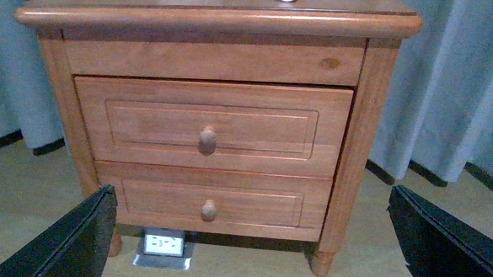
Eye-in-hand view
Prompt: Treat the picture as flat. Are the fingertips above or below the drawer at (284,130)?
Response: The fingertips appear below the drawer at (284,130) in the picture.

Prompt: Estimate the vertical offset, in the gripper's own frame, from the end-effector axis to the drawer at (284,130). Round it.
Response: It's 7 inches down.

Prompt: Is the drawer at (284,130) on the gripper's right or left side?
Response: Should be right.

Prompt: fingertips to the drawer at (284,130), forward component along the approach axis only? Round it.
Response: Looks like 13 inches.

